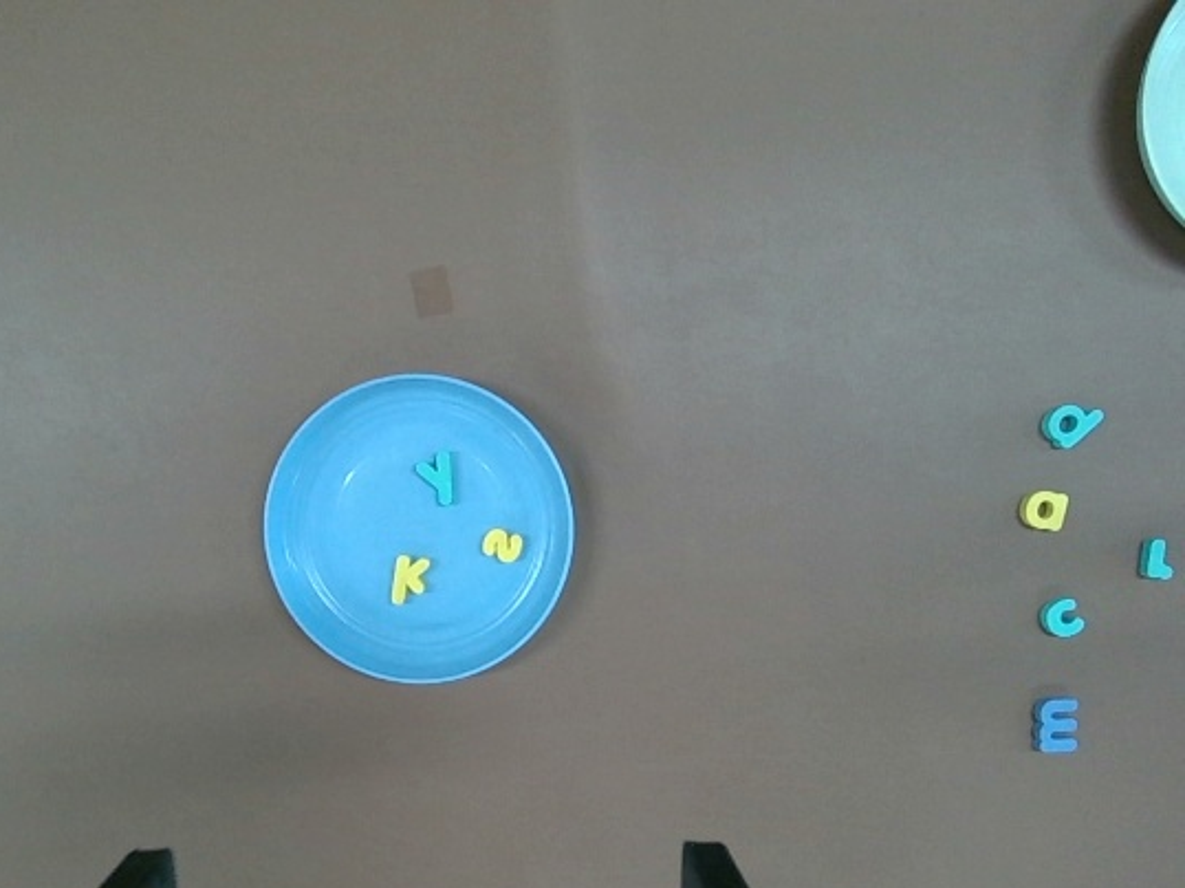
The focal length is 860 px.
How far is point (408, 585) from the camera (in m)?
0.563
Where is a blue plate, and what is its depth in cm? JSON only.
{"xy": [408, 468], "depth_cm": 55.7}
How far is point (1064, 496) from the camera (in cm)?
54.4
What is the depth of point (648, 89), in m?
0.528
